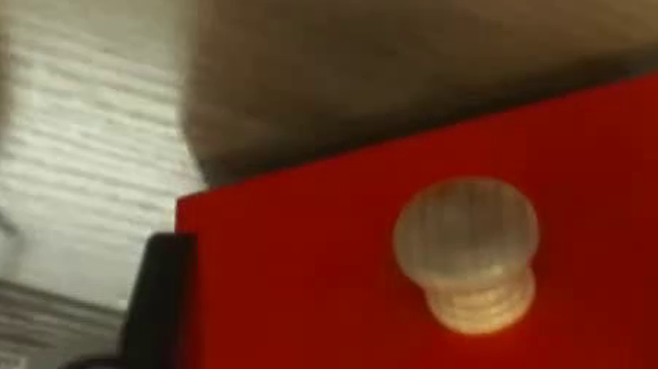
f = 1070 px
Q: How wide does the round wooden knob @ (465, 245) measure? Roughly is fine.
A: 23 millimeters
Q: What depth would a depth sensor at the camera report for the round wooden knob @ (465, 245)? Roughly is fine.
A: 177 millimeters
